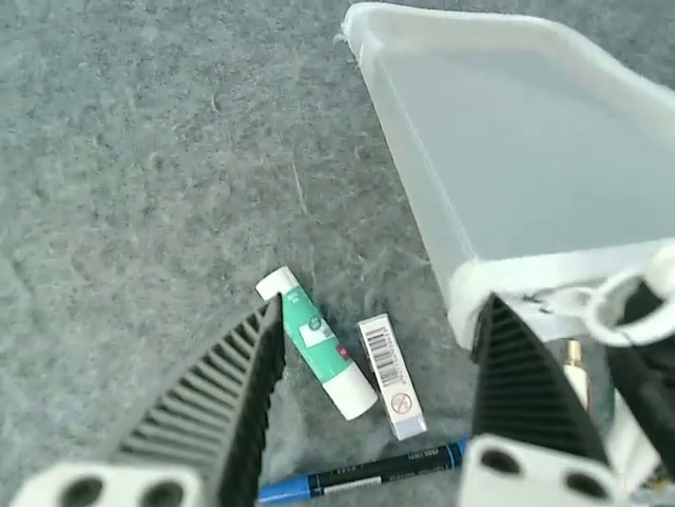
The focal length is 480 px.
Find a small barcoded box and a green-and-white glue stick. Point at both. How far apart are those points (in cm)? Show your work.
Small barcoded box: at (390, 364), depth ≈ 24.1 cm
Green-and-white glue stick: at (317, 342), depth ≈ 23.7 cm
Offset in the image plane ≈ 3.9 cm
Depth offset = 24.1 − 23.7 = 0.4 cm
Total distance = √(offset in the image plane² + depth offset²) = √(3.9² + 0.4²) = 3.9 cm
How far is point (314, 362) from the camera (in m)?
0.236
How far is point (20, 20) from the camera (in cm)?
27.3
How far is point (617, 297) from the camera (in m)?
0.117
